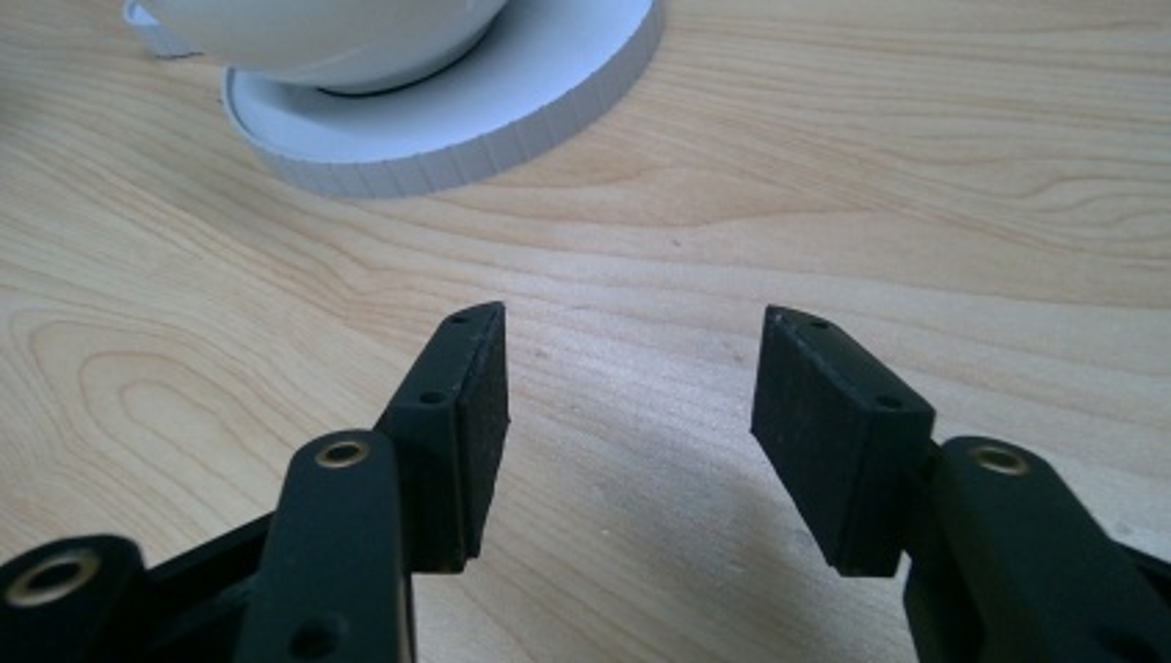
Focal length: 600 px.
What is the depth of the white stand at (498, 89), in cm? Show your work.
Real span ≈ 13.5 cm
Edges: (256, 149), (650, 53)
Apparent span = √((650 - 256)² + (149 - 53)²) = 406 px
Depth = focal length · real span / apparent span = 600 · 13.5 / 406 = 20.0 cm
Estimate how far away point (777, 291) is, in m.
0.147
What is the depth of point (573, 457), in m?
0.134
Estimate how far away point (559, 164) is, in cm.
18.6
